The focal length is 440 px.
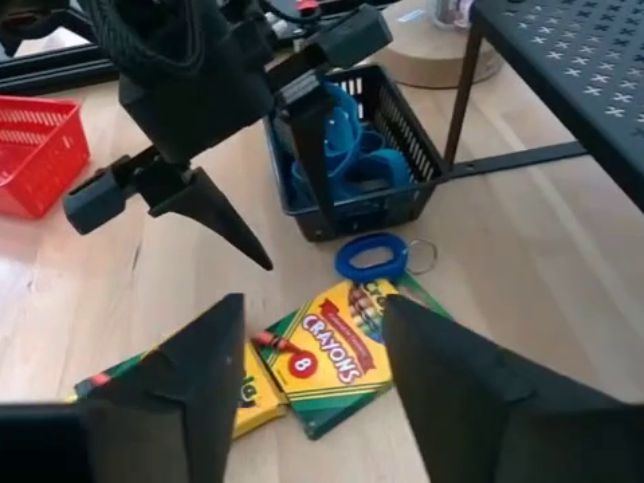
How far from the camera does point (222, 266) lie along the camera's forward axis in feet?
1.07

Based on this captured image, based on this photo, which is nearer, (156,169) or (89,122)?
(156,169)

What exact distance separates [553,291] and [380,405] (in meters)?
0.14

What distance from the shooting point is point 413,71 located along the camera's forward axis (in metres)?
0.43

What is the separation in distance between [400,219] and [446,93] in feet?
0.60

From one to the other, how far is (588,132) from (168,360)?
0.20m

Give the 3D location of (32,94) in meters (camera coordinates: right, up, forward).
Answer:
(-0.357, 0.182, 0.501)

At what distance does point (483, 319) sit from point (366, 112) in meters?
0.21

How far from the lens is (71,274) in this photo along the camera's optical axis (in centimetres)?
32.9

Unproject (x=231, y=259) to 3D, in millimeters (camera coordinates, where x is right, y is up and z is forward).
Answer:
(-70, -14, 328)

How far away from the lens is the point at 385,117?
0.38 m

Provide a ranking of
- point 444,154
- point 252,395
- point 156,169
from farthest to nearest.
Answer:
point 444,154
point 252,395
point 156,169

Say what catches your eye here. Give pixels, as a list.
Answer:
- black mesh basket (356, 148)

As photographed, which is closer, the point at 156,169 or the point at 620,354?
the point at 156,169

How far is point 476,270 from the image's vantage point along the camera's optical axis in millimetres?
309

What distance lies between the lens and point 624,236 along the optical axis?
1.050 ft

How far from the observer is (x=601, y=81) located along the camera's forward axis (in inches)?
8.17

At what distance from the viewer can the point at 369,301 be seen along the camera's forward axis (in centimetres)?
28.8
